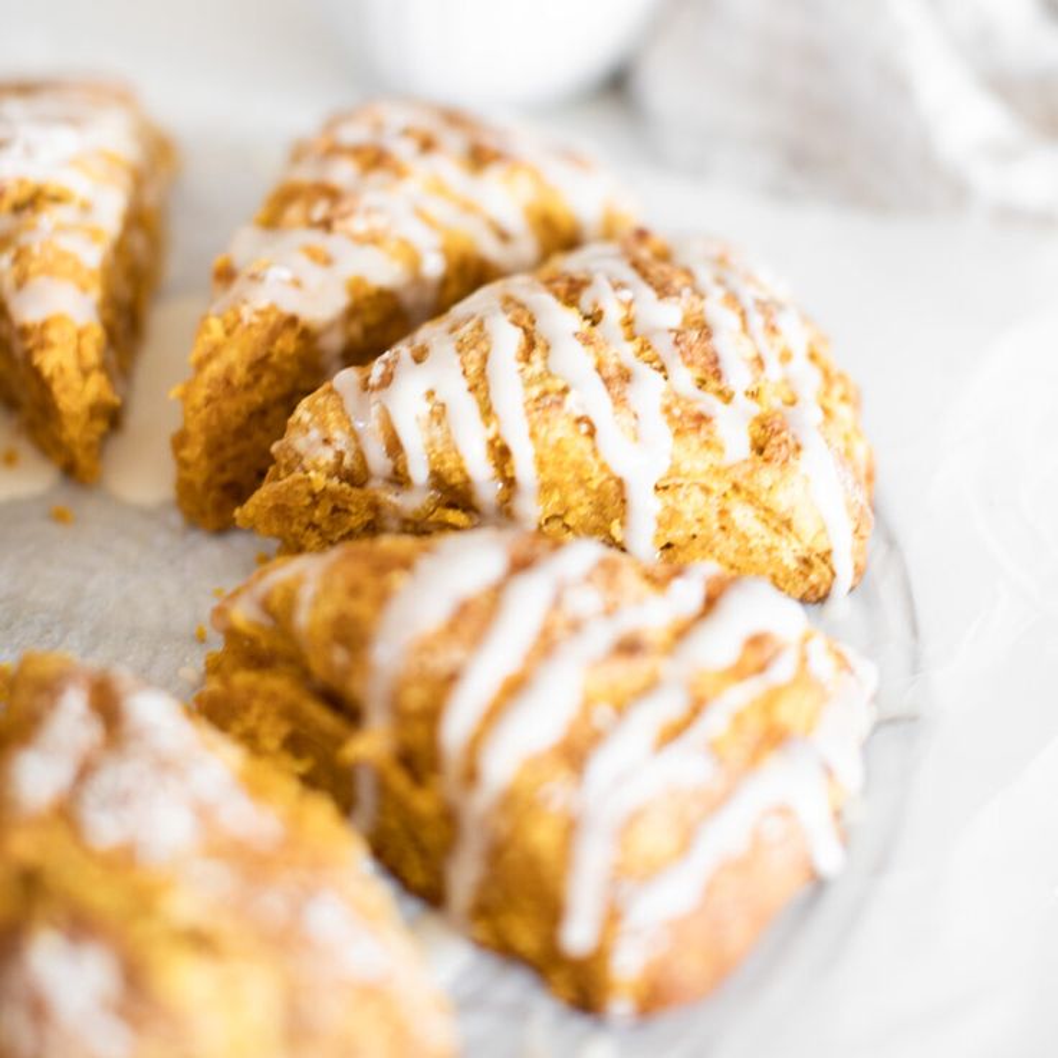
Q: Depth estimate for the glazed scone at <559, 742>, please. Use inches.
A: Roughly 10.5 inches.
